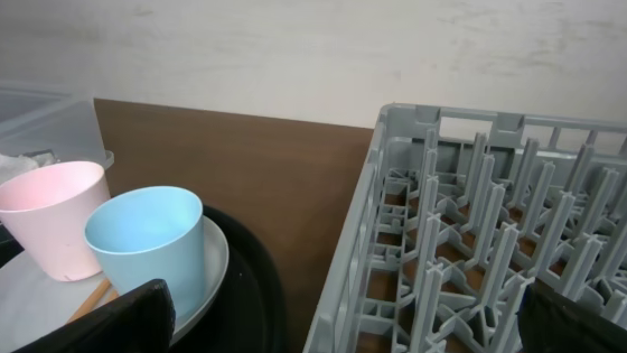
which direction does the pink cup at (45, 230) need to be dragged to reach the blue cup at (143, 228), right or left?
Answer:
right
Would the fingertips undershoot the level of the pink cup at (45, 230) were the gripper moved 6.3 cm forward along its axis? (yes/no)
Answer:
yes
